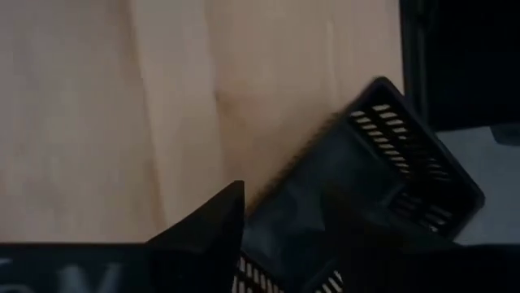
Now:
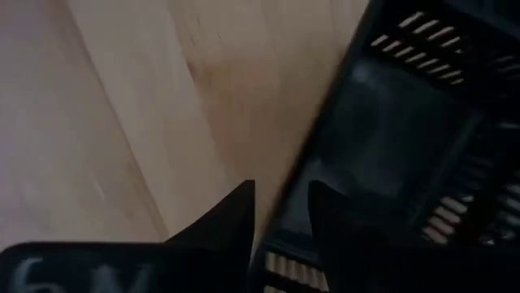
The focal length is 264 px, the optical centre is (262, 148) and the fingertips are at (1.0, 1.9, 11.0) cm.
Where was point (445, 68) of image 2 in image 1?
[390, 147]
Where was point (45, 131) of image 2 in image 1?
[88, 125]
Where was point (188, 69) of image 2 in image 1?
[213, 94]
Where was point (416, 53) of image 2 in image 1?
[376, 130]
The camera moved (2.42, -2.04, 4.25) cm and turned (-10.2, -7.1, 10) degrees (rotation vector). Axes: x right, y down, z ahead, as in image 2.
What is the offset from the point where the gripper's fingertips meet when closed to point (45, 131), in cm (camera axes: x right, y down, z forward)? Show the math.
Match in image 1: (88, 125)
Lens distortion: small
Without the rotation = (88, 125) rotated by (10.2, 7.1, -10) degrees = (123, 107)
Parallax in x = 123 - 45 = 78 px
Pixels from centre = 123 - 262 = -139 px
Depth = (focal length · move right - pixels from centre · move ahead) / parallax = (264 · 2.42 - (-139) · 4.25) / 78 = (638.88 - (-590.75)) / 78 = 1229.63 / 78 = 15.8 cm
Right of the camera ≈ -13.2 cm
Down from the camera ≈ -1.1 cm
Offset = (right, down, depth) - fingertips = (-13.2, -1.1, 15.8) - (1.0, 1.9, 11.0) = (-14.2, -3.0, 4.8) cm
Between the fingers? no
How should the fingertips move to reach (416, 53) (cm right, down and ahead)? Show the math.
Match in image 1: (376, 130)
Lens distortion: small
Without the rotation = (376, 130) rotated by (10.2, 7.1, -10) degrees = (412, 54)
Parallax in x = 412 - 416 = -4 px, too small to triangulate
Depth by eye ≈ 13.5 cm
Right of the camera = (x - centre x) · depth / focal length = (416 - 262) · 13.5 / 264 = 7.9 cm
Down from the camera = (y - centre y) · depth / focal length = (53 - 148) · 13.5 / 264 = -4.9 cm
Offset = (right, down, depth) - fingertips = (7.9, -4.9, 13.5) - (1.0, 1.9, 11.0) = (6.9, -6.8, 2.5) cm
Between the fingers? no
